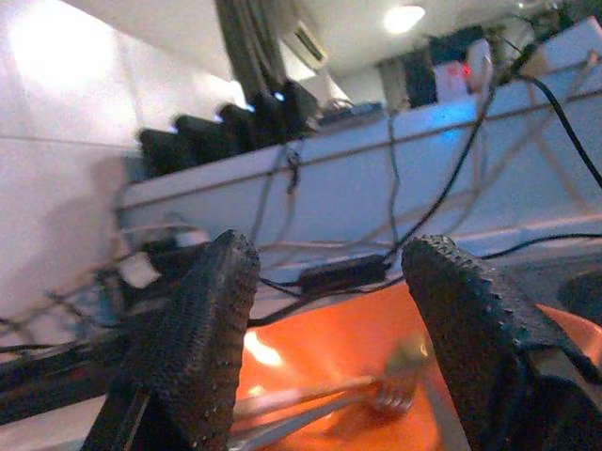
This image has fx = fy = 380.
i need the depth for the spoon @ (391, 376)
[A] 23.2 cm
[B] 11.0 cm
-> A
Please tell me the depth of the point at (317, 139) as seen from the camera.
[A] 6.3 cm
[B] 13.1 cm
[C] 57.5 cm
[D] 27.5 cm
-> C
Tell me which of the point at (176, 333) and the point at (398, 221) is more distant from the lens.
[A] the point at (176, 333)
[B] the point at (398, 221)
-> B
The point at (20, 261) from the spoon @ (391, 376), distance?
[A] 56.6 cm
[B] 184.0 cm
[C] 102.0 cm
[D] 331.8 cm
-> A
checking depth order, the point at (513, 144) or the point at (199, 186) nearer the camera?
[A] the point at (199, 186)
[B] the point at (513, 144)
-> B
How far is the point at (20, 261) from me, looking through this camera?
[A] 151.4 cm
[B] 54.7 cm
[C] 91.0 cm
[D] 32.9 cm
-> B
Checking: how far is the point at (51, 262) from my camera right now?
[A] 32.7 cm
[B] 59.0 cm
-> B
